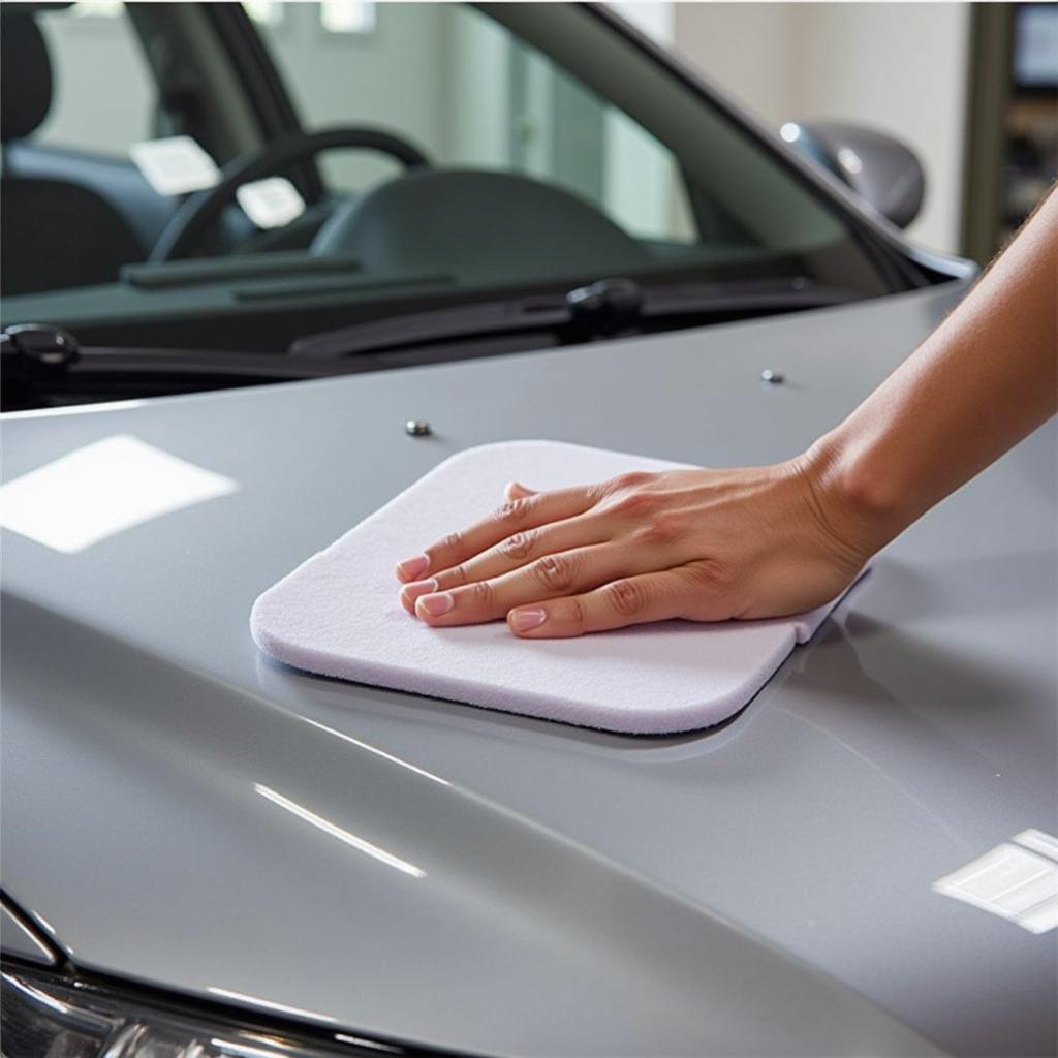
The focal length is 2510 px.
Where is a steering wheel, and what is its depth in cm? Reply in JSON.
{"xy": [268, 167], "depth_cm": 275.4}
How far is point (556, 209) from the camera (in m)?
2.64
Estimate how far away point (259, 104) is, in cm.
313.5
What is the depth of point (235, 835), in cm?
165.8
